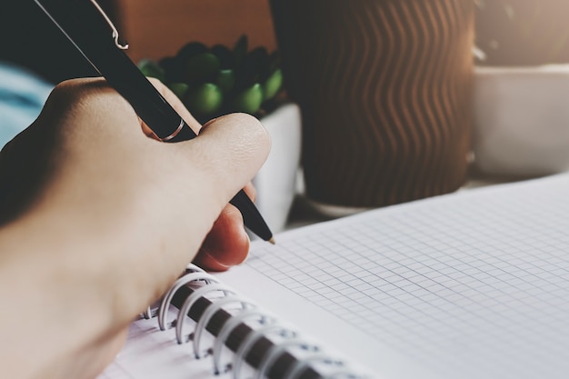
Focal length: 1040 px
Find the depth of the succulent plant at [220, 77].
(A) 178.8 centimetres
(B) 50.4 centimetres
(C) 76.8 centimetres
(D) 117.2 centimetres
(B) 50.4 centimetres
